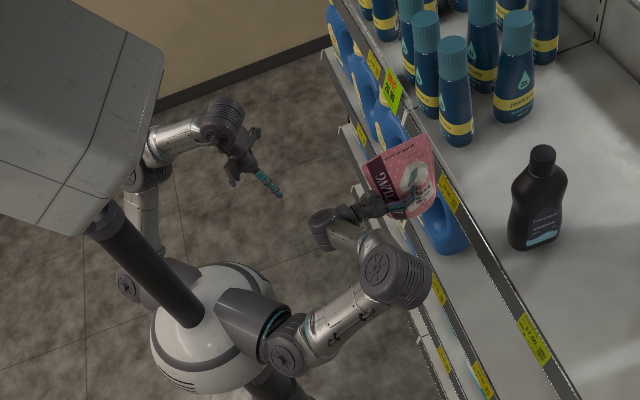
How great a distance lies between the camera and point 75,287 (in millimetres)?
3154

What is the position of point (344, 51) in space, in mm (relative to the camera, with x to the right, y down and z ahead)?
(88, -533, 2032)

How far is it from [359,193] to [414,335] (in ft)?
2.634

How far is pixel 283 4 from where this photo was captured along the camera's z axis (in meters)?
3.562

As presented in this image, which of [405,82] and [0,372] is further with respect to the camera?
[0,372]

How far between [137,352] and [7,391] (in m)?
0.701

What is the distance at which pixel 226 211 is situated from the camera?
3229 mm

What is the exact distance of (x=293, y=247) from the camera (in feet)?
9.770

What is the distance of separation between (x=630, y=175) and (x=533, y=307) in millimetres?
355

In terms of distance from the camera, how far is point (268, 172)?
3.333 meters

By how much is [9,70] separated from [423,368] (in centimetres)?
224.2

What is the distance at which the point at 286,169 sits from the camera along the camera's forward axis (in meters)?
3.314

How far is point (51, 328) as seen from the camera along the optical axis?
3.026 meters

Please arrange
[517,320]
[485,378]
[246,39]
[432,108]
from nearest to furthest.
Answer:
[517,320]
[432,108]
[485,378]
[246,39]

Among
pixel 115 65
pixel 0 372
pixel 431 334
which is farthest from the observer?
pixel 0 372

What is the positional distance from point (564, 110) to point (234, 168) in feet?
2.507

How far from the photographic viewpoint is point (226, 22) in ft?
11.624

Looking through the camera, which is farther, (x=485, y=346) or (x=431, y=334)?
(x=431, y=334)

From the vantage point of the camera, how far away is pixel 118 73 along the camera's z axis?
582 millimetres

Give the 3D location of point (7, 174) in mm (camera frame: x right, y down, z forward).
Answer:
(-305, -25, 552)

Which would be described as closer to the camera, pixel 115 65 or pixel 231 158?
pixel 115 65

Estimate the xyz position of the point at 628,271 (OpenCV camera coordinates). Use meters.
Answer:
(0.552, 0.128, 1.013)

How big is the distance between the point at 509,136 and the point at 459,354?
0.896 meters
